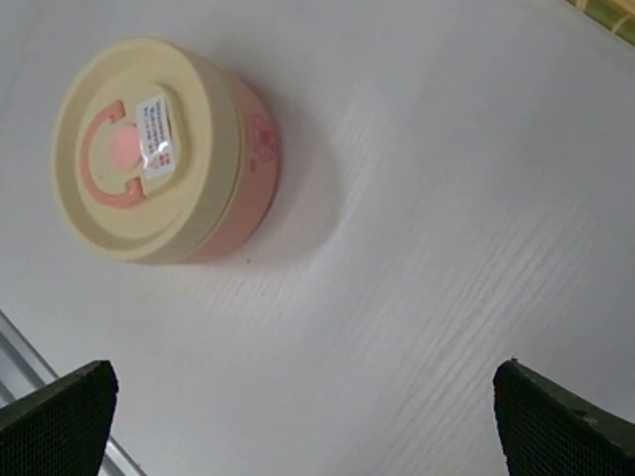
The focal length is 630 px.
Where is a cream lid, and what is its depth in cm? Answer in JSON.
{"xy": [147, 142], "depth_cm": 31.5}
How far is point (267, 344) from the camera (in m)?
0.358
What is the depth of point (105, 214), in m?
0.337
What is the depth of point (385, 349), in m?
0.323
